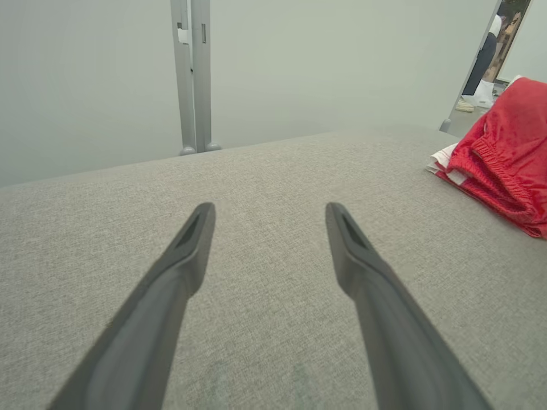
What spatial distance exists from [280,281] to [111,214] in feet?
0.528

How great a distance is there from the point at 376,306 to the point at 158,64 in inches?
24.11

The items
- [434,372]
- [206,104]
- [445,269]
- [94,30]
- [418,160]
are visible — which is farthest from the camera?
[206,104]

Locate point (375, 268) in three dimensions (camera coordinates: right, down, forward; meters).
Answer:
(0.028, 0.018, 0.079)

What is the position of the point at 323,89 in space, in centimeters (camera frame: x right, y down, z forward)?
(14.0, -32.4, 77.9)

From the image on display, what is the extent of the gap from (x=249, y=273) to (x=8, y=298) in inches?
6.19

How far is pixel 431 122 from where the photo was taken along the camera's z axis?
1.068m

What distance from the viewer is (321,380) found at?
0.155 metres

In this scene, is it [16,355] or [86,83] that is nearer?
[16,355]

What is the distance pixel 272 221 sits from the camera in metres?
0.255

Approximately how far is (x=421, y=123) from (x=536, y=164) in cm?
81.7

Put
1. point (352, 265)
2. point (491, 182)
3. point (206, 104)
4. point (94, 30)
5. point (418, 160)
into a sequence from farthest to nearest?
1. point (206, 104)
2. point (94, 30)
3. point (418, 160)
4. point (491, 182)
5. point (352, 265)

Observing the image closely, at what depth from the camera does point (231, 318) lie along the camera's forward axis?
17.5cm

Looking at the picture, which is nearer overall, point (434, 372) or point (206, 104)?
point (434, 372)

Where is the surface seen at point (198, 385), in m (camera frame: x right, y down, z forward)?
(-0.039, 0.094, 0.143)

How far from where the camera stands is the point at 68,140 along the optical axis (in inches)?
20.35

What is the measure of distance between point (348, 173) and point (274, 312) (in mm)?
219

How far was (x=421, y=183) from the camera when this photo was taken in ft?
1.149

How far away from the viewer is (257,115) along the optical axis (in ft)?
2.375

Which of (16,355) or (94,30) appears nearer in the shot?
(16,355)

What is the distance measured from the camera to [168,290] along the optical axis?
69 millimetres

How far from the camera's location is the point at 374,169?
368mm

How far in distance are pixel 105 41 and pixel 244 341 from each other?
559mm
